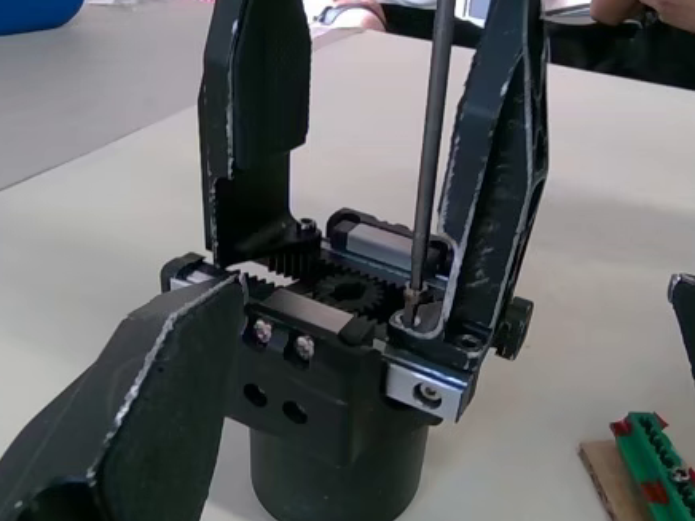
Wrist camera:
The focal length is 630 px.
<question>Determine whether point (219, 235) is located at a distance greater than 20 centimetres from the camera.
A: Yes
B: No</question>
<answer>B: No</answer>
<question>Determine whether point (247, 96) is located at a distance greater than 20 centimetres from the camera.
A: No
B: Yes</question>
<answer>A: No</answer>
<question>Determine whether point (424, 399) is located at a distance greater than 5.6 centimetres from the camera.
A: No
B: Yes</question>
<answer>B: Yes</answer>
